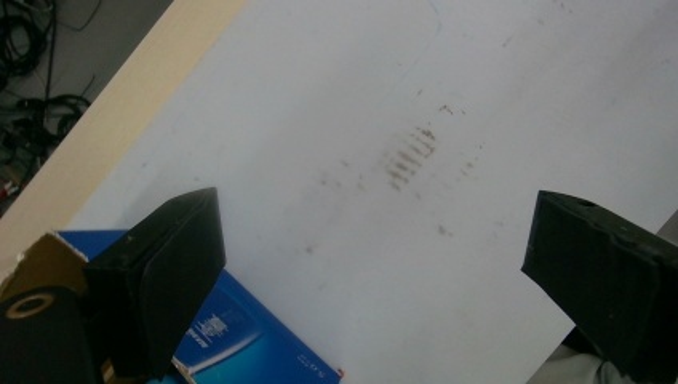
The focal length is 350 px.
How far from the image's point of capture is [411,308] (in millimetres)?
368

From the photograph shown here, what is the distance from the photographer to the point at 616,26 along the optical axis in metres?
0.361

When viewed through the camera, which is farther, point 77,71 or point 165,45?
point 77,71

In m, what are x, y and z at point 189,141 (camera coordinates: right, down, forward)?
(-0.176, -0.060, 0.408)

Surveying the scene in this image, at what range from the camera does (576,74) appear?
0.363 meters

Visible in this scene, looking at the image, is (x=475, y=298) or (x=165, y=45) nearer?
(x=475, y=298)

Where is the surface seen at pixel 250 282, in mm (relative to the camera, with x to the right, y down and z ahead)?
(-100, 101, 389)

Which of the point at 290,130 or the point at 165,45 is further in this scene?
the point at 165,45

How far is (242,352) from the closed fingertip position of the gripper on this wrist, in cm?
23.6

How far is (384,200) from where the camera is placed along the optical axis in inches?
14.87

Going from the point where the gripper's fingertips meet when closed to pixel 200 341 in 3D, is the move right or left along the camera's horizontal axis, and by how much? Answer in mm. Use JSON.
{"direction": "left", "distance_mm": 116}

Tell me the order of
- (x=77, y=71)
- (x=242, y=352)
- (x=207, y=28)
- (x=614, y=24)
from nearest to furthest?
(x=242, y=352) → (x=614, y=24) → (x=207, y=28) → (x=77, y=71)

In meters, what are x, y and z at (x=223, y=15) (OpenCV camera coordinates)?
(-0.144, -0.220, 0.429)

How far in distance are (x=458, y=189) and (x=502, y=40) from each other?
169mm

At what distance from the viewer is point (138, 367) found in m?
0.065

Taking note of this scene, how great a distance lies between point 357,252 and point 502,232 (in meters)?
0.154

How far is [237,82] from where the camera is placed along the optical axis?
1.328 ft

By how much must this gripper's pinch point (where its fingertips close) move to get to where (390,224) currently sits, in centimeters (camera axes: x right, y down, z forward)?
(4.6, 2.7, 26.2)

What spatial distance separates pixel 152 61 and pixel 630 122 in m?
0.553

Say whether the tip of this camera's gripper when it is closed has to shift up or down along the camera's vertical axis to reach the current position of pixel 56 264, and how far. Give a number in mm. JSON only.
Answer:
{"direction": "down", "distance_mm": 48}

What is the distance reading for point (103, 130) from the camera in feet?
1.451

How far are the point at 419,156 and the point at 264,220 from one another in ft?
0.609

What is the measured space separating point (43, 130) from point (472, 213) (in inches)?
57.72

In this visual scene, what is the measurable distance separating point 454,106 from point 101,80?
1300 mm

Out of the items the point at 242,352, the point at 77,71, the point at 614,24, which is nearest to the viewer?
the point at 242,352

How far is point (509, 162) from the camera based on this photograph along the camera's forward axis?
0.365 meters

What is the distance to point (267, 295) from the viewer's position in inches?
15.20
